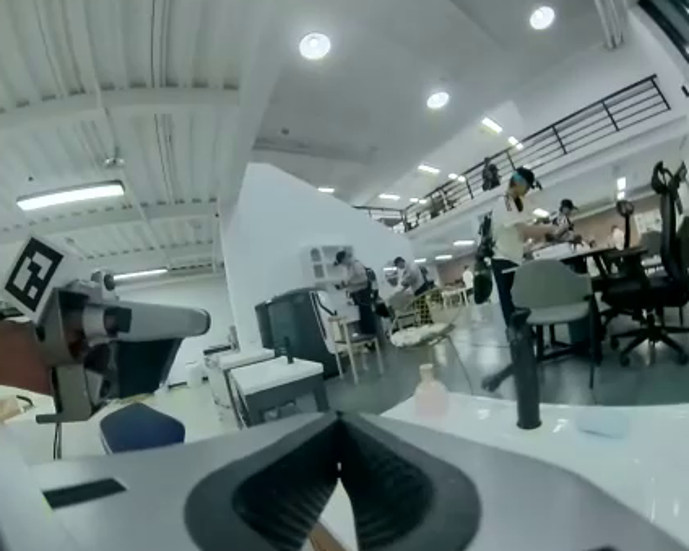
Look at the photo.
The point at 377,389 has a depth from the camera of 202 cm.
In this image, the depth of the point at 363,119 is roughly 571 cm.
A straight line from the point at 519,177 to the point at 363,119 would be 521 cm long.
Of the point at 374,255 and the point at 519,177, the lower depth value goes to the point at 519,177.
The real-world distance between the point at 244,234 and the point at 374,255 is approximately 241 cm.
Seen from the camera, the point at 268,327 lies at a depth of 284 cm.
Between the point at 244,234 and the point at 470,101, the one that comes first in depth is the point at 244,234.
